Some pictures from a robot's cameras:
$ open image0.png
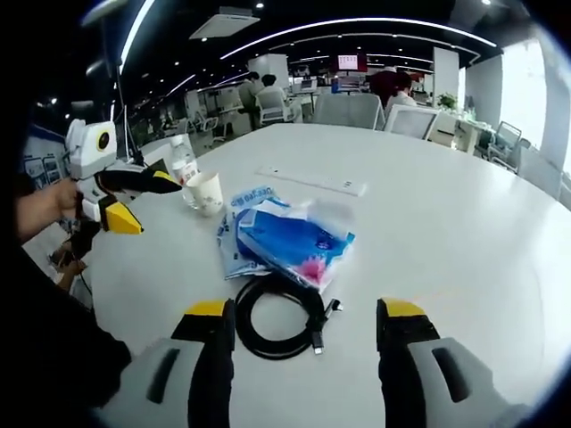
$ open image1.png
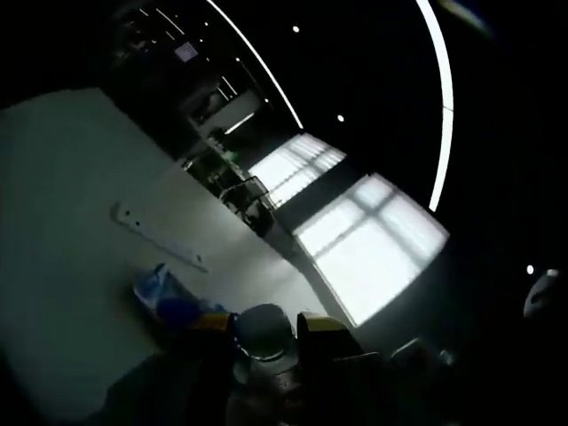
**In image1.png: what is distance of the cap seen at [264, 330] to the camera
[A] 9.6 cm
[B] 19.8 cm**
A

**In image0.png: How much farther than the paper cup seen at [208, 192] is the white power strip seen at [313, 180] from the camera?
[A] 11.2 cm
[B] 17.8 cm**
A

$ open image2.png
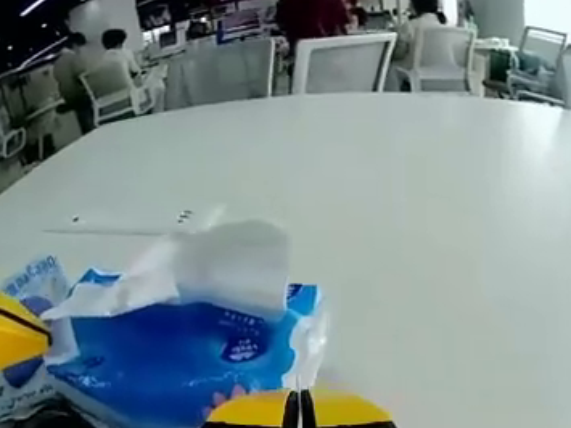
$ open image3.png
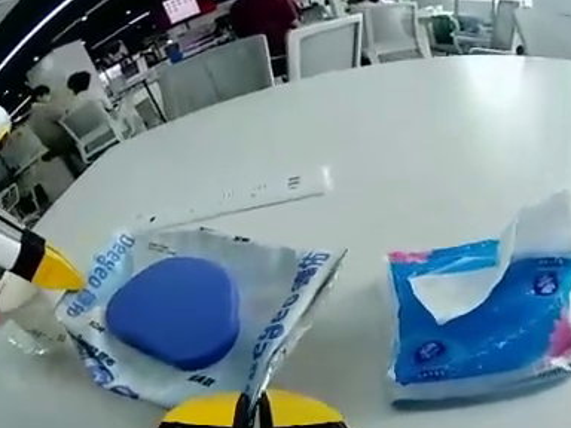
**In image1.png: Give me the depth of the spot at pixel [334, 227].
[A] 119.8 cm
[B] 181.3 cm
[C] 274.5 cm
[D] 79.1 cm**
C

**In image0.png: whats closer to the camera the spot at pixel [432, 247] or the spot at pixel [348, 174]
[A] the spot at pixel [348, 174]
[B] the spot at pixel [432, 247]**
B

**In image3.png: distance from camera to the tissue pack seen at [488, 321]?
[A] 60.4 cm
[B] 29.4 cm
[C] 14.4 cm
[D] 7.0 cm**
C

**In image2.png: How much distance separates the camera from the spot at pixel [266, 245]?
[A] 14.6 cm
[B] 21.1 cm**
A

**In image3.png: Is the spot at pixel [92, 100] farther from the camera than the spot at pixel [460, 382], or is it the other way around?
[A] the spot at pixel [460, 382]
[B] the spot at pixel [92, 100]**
B

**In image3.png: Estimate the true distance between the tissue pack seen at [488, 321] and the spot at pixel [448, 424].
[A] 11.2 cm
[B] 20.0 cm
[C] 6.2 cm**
C

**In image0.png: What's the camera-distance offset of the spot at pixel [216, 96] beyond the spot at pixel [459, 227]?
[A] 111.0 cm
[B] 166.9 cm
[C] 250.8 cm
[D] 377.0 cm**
D

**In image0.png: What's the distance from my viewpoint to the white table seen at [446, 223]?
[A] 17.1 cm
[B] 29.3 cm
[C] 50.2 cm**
B

